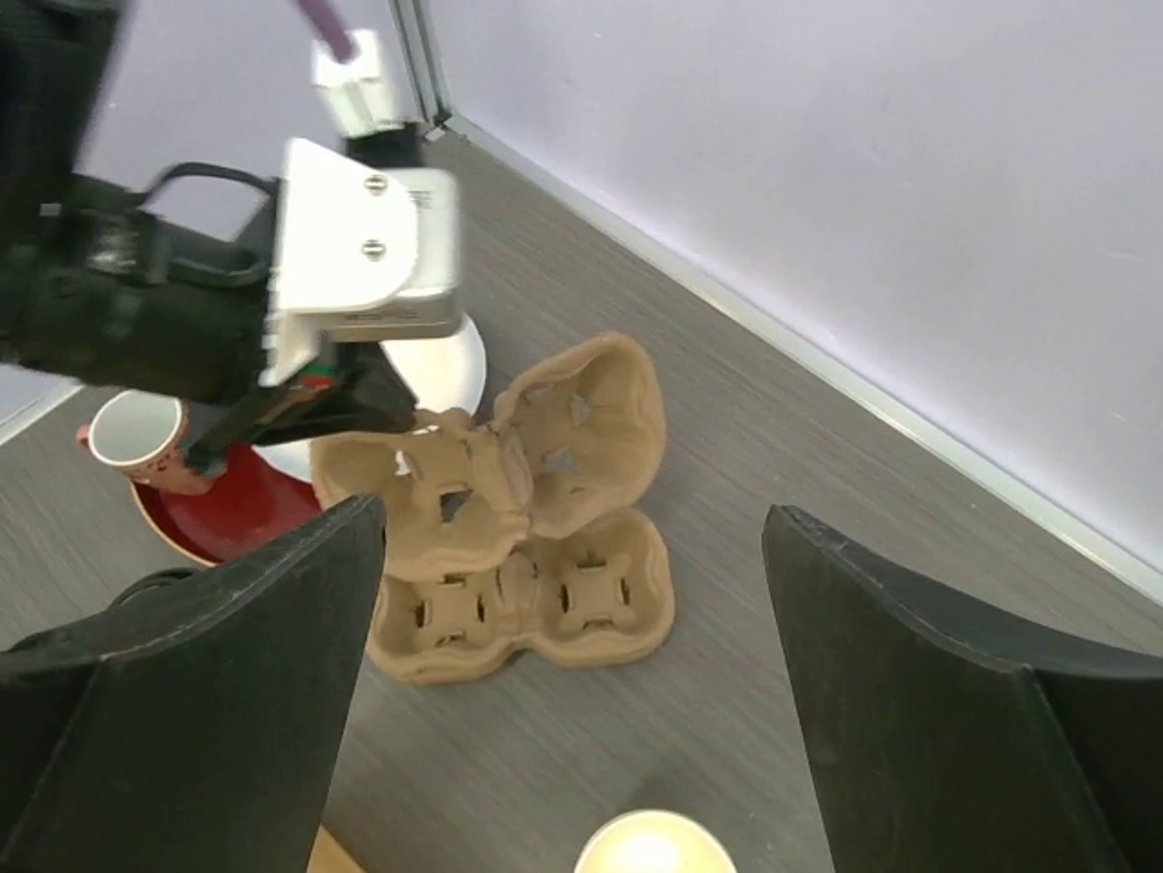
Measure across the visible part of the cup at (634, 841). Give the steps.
True span: about 6.5 cm
Opposite edges: (589, 841), (716, 841)
Span in pixels = 716 - 589 = 127 px
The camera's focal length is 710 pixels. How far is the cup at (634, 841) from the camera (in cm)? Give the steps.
Distance from the camera = focal length * true span / span in pixels = 710 * 6.5 / 127 = 36.3 cm
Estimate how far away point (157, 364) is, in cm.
22.0
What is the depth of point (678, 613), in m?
0.55
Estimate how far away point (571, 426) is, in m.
0.42
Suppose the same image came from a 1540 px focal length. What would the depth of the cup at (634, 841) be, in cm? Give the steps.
Distance from the camera = focal length * true span / span in pixels = 1540 * 6.5 / 127 = 78.8 cm
